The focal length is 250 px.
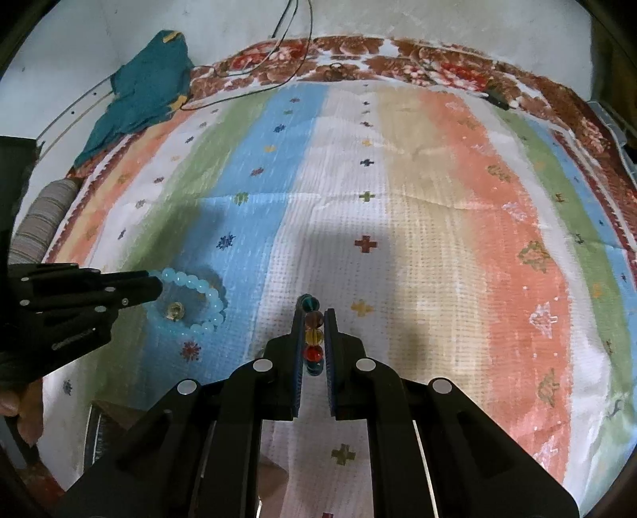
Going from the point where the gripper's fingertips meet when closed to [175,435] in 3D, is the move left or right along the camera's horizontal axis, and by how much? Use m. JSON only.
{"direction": "left", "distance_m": 0.036}

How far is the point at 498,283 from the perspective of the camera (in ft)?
0.59

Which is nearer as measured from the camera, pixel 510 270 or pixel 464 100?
pixel 510 270

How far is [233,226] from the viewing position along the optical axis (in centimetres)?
25.3

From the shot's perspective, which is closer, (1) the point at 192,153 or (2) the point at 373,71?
(1) the point at 192,153

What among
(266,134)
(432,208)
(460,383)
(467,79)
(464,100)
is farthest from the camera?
(467,79)

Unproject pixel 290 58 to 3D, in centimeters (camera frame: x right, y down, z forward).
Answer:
(-8.7, -64.2, 58.0)

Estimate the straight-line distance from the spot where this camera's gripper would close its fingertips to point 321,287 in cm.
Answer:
7.2

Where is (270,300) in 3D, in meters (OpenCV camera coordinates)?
(-0.040, 0.033, 0.202)

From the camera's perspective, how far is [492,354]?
0.15 m

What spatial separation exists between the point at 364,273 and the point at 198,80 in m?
0.87

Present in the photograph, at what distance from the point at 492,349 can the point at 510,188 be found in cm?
22.0

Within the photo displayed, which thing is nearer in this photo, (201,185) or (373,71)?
(201,185)

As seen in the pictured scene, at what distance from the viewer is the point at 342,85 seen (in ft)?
1.48

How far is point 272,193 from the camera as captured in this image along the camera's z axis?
269 mm

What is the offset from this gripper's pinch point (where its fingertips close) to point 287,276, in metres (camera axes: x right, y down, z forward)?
(-0.027, -0.023, 0.081)

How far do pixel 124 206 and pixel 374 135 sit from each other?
41.6cm

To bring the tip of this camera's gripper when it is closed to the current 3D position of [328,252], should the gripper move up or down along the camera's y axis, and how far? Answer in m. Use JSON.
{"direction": "up", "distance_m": 0.044}

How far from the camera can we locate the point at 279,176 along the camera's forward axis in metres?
0.29

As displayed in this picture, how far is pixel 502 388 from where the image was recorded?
0.443 feet

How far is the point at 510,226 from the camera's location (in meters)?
0.21

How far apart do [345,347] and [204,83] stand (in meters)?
0.87

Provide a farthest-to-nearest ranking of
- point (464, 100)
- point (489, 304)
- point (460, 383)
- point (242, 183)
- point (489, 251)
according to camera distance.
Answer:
point (464, 100)
point (242, 183)
point (489, 251)
point (489, 304)
point (460, 383)

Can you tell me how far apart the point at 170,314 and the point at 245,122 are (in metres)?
0.36

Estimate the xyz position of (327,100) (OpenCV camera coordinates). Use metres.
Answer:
(0.019, -0.312, 0.404)

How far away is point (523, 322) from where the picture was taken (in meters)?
0.16

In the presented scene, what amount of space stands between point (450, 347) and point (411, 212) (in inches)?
5.24
